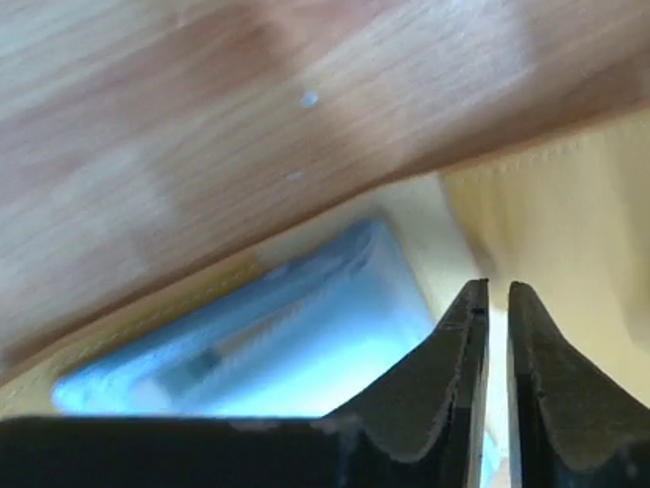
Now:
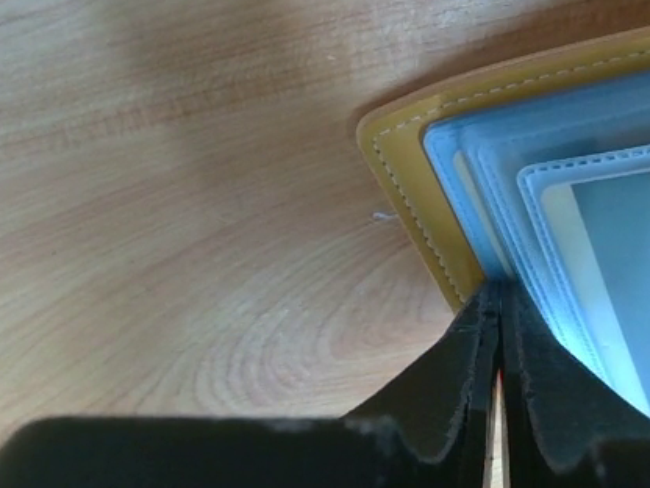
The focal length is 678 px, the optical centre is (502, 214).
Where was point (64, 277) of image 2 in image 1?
out of view
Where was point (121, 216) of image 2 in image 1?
out of view
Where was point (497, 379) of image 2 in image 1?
on the gripper
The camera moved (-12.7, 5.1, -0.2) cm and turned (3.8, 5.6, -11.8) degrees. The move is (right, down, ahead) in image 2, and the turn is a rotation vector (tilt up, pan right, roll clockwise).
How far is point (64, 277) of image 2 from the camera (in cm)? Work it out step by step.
Same point in image 1: out of view, so can't triangulate
Depth ≈ 11.8 cm
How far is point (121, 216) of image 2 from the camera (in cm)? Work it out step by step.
Same point in image 1: out of view, so can't triangulate
Depth ≈ 11.5 cm
